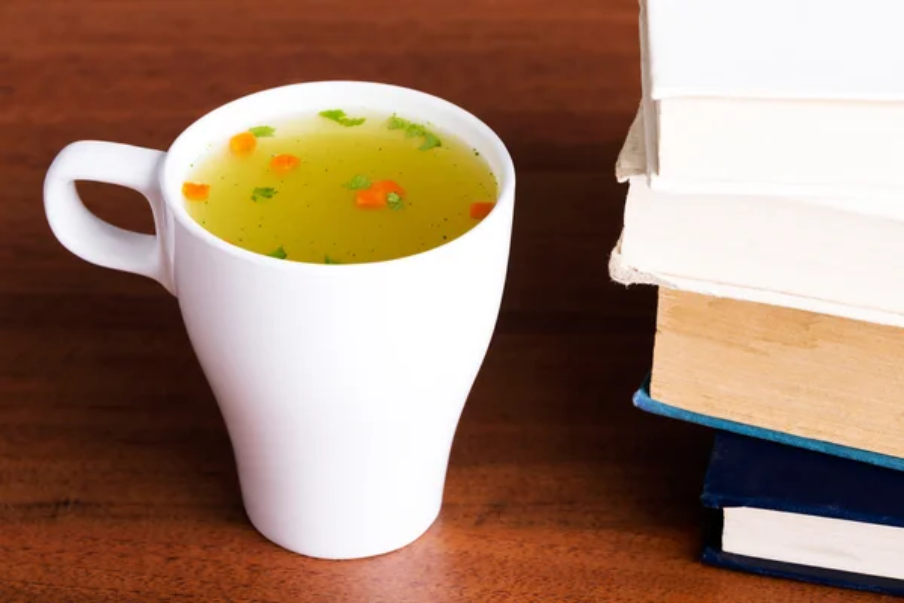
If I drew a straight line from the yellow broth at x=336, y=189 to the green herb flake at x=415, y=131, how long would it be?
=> 35 millimeters.
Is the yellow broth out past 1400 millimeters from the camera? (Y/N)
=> N.
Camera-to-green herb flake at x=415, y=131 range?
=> 598 millimeters.
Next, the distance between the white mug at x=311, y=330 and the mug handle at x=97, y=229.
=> 79 millimeters.
